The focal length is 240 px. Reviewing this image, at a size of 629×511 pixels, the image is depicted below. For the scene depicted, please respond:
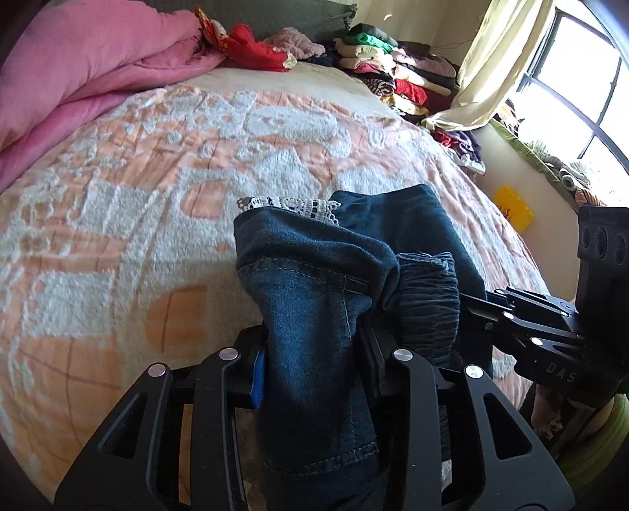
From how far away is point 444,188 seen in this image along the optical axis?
0.418 m

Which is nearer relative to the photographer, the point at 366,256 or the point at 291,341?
the point at 291,341

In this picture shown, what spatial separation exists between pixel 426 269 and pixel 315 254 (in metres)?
0.064

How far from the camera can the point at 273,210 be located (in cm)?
13.0

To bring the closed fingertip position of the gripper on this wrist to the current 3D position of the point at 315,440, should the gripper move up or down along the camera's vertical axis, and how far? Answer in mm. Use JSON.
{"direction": "down", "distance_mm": 42}

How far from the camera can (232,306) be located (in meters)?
0.161

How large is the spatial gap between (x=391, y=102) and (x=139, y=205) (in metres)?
1.658

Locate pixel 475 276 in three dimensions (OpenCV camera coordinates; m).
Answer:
(0.103, 0.016, 0.130)

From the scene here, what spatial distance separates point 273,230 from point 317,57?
1.640m

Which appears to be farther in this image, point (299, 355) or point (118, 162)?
point (118, 162)

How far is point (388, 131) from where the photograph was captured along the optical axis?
0.528 m

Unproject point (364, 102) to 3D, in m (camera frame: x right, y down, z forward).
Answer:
(0.184, -0.537, 0.744)

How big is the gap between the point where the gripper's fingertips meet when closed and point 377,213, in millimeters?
95

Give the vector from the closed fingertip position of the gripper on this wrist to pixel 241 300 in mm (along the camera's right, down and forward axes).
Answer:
(-52, 0, 37)

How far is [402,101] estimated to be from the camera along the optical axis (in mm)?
1355

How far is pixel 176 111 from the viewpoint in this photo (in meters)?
0.314

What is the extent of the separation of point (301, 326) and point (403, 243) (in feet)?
0.350

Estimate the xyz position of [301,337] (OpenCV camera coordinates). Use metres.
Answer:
(-0.005, 0.034, 0.092)

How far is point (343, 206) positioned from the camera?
173mm

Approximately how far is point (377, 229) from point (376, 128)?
454mm

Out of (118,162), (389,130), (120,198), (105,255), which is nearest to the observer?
(105,255)

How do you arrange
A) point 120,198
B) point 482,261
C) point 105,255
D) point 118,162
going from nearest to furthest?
point 105,255 → point 120,198 → point 118,162 → point 482,261

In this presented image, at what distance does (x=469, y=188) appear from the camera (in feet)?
1.533

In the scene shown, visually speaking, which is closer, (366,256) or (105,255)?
(366,256)

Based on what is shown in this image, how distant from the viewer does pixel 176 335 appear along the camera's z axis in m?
0.136

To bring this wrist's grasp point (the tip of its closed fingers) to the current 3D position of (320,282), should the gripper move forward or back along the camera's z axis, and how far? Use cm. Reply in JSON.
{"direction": "back", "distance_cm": 2.3}

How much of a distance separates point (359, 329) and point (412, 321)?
3.7 centimetres
